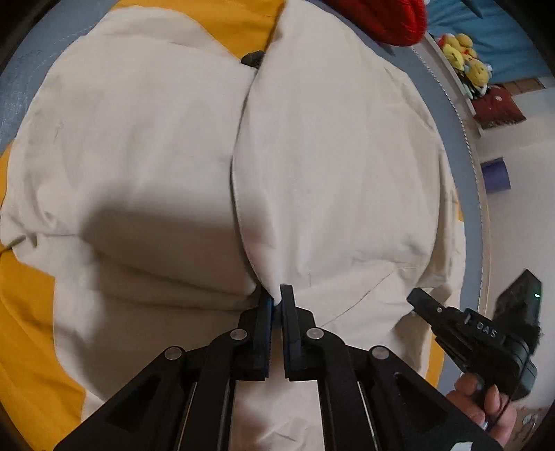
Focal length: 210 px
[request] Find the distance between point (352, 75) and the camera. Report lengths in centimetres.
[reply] 14.0
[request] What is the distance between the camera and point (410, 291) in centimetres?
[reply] 16.8
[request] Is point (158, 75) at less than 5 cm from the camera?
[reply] No.
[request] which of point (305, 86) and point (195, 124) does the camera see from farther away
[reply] point (305, 86)
